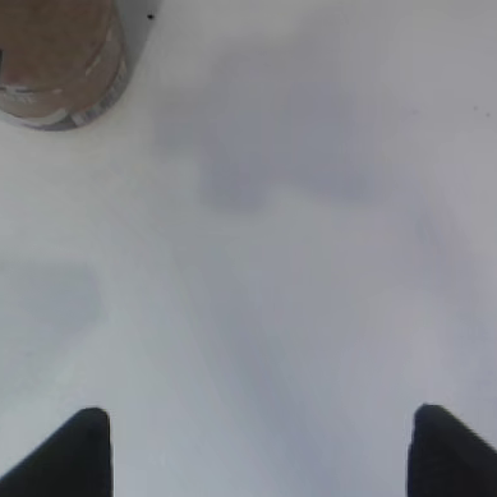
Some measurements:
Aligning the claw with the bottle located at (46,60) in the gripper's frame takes 6cm to the left and 7cm up.
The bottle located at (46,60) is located 13cm from the end effector's fingertips.
